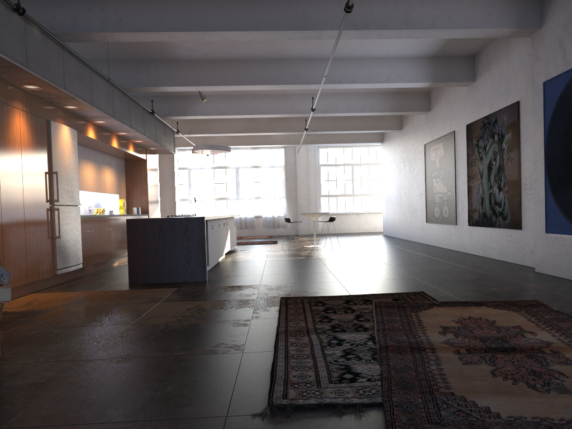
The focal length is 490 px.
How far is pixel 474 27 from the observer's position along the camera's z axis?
691 cm

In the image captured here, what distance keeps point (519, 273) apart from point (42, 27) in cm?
705

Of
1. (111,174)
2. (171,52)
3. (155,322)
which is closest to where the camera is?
(155,322)

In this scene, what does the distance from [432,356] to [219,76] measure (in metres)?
7.78

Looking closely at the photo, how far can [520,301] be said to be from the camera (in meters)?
4.96

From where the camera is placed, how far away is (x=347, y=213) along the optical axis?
70.1 feet

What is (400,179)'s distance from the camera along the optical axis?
52.6 feet

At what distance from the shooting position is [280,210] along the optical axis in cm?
2096

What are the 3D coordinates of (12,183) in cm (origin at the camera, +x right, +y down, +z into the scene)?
(-370, -52, 621)

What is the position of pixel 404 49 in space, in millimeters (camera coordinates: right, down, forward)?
(1822, -3295, 9297)

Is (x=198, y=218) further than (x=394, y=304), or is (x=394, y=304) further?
(x=198, y=218)

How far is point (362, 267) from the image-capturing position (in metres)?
8.53

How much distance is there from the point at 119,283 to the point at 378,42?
5.98 metres

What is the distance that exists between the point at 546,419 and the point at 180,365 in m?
2.19

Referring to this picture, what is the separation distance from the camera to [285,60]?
9.62 metres

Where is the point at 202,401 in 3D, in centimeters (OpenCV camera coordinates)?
(-56, 94, 264)

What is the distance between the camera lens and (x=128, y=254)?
7268 mm

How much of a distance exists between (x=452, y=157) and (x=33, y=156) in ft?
27.4

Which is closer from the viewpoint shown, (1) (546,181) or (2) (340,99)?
(1) (546,181)

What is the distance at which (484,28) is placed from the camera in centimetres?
692

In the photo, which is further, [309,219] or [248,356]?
[309,219]

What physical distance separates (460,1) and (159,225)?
5333mm

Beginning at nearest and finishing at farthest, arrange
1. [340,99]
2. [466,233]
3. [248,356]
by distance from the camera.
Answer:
[248,356] < [466,233] < [340,99]
